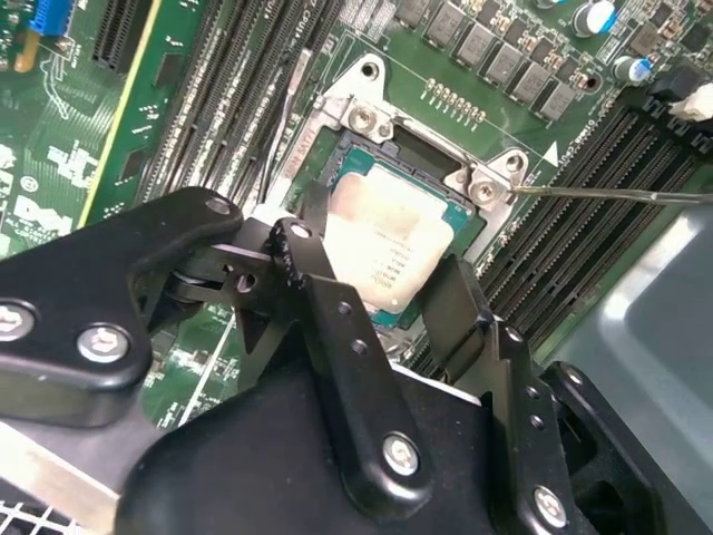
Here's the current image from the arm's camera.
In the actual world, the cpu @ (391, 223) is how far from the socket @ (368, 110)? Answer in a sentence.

A string stretched from the cpu @ (391, 223) to the socket @ (368, 110) would measure 3.6cm.

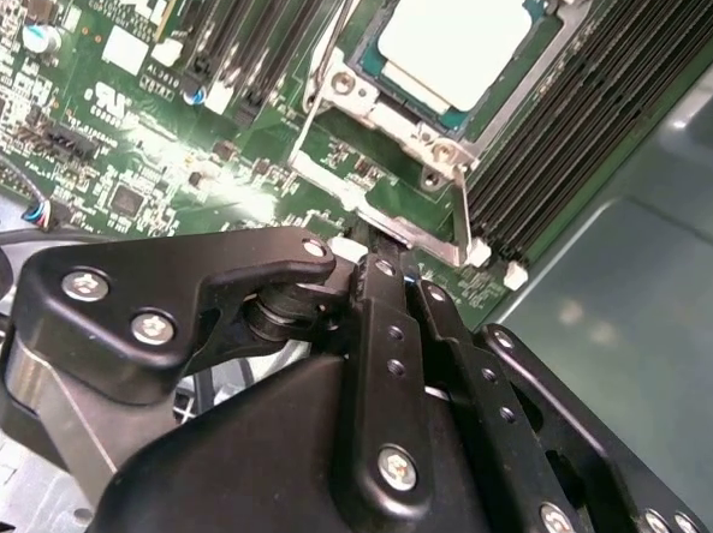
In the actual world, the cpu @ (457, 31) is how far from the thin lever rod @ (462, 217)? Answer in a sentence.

A string stretched from the cpu @ (457, 31) to the thin lever rod @ (462, 217) would measure 6.9cm.

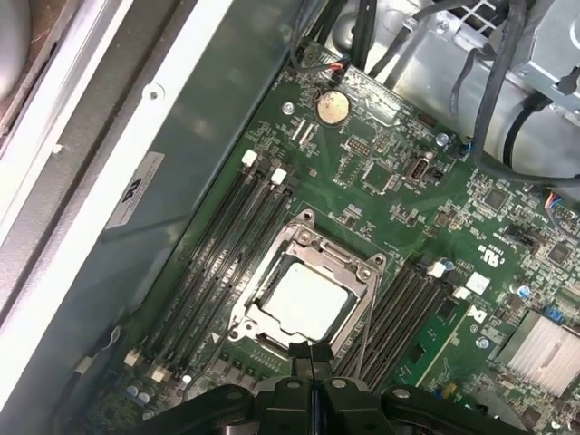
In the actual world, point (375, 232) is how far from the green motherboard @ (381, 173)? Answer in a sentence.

A string stretched from point (375, 232) to the green motherboard @ (381, 173) would measure 3.9cm.

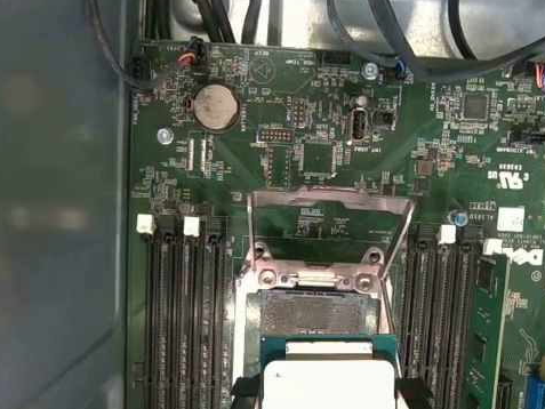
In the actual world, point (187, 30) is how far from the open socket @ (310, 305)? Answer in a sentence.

A string stretched from point (187, 30) to the open socket @ (310, 305) would measure 15.1cm.

